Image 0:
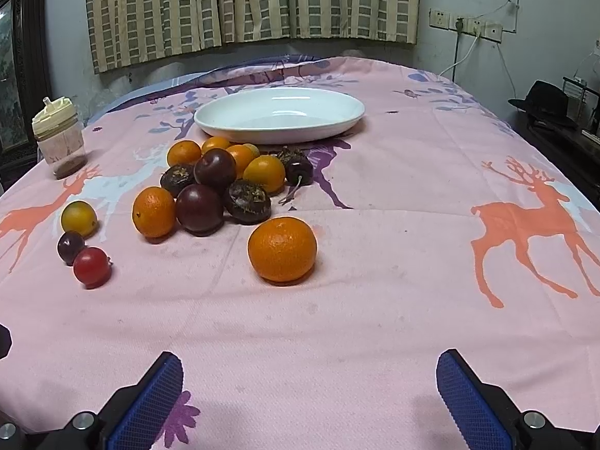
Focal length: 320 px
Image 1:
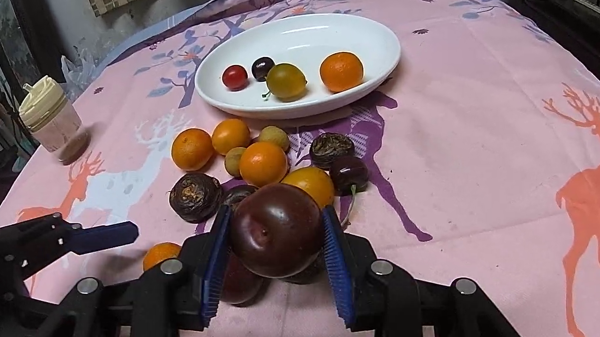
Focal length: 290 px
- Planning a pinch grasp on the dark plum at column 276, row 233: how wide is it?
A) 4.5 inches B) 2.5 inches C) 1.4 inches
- C)
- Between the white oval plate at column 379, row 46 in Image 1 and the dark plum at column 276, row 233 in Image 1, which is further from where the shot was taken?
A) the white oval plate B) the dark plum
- A)
